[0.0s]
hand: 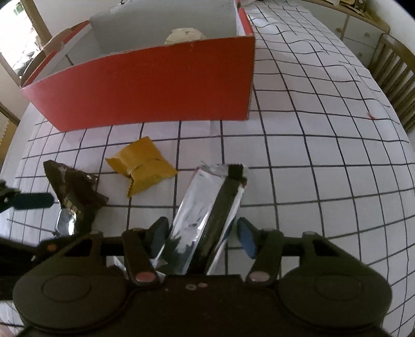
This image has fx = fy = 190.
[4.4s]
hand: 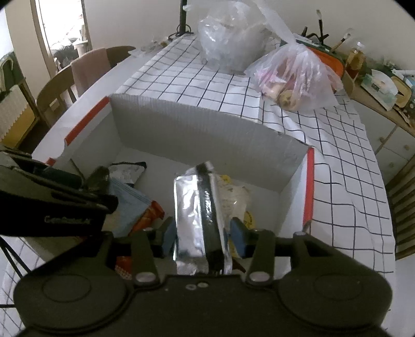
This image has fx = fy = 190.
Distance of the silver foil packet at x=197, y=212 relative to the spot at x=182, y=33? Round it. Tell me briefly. About 76 cm.
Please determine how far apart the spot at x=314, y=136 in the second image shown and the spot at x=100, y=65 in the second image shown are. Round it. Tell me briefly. Around 74 cm, point to point.
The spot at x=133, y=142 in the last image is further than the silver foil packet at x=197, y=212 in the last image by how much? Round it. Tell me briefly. By about 16 cm.
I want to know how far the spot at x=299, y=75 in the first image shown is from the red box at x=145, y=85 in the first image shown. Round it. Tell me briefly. Straight line: 22 cm.
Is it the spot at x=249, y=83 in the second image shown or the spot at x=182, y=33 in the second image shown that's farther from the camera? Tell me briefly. The spot at x=182, y=33 in the second image shown lies farther out.
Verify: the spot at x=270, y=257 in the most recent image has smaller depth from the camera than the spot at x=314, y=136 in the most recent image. Yes
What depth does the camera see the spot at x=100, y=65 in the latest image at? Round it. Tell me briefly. Estimated at 57 cm.
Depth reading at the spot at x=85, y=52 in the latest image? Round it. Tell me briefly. Maybe 200 cm.
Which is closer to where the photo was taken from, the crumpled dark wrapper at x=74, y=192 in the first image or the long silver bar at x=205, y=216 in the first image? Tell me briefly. The nearer one is the long silver bar.
